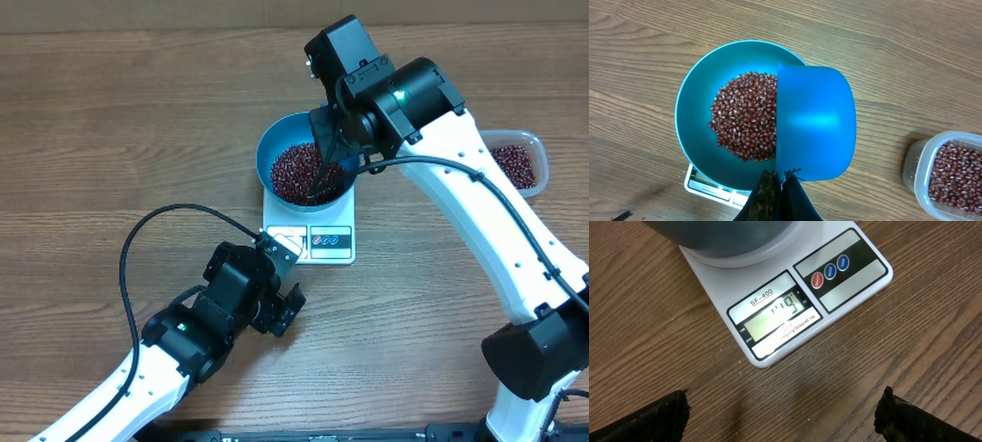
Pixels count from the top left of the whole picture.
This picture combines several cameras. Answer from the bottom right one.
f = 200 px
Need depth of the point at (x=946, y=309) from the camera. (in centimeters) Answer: 18 cm.
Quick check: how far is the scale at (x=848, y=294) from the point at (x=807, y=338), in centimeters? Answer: 5 cm.
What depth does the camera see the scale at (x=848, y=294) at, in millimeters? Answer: 176 mm.
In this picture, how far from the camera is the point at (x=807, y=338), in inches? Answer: 7 in.
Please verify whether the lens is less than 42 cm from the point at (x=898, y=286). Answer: Yes.
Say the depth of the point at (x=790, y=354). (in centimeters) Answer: 18 cm.
